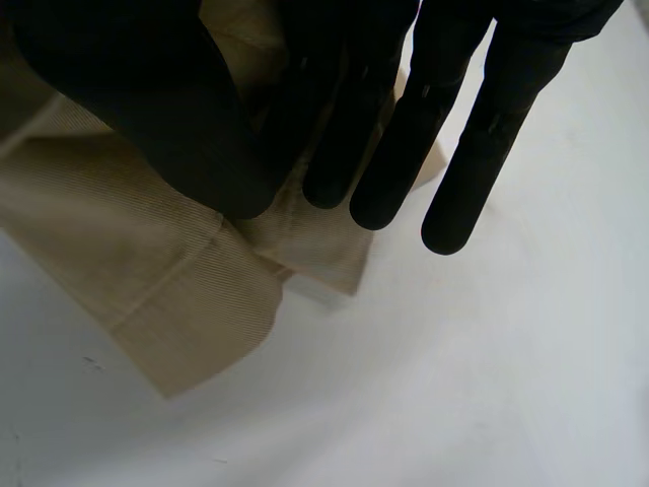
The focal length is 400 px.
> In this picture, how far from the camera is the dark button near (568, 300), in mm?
There isn't a dark button in this view.
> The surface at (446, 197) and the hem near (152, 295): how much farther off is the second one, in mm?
about 30 millimetres
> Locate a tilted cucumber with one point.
I don't see a tilted cucumber.
